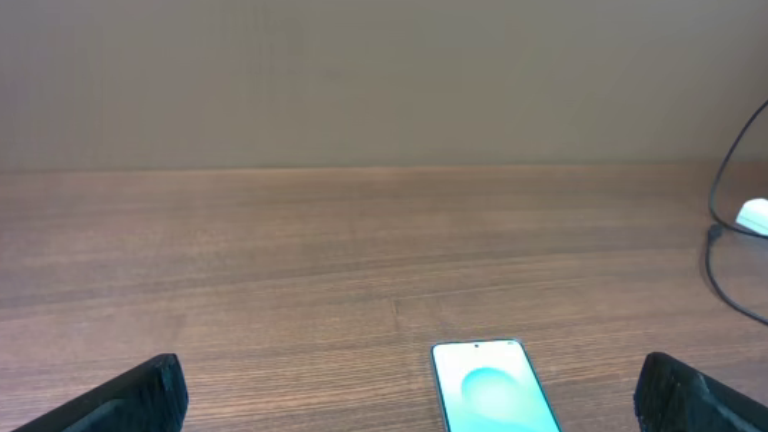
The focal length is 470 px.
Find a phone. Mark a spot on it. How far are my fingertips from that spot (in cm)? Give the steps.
Where the fingertips would meet: pixel (409, 378), depth ≈ 9.5 cm
Phone: pixel (499, 399), depth ≈ 30.0 cm
Ahead = object depth − fingertip depth = 30.0 − 9.5 = 20.5 cm
Right of the fingertips ≈ 5.6 cm
Down from the fingertips ≈ 8.7 cm
Distance = √(ahead² + right² + down²) = √(20.5² + 5.6² + 8.7²) = 23.0 cm
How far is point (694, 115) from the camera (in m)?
0.72
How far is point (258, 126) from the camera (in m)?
0.58
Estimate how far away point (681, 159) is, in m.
0.75
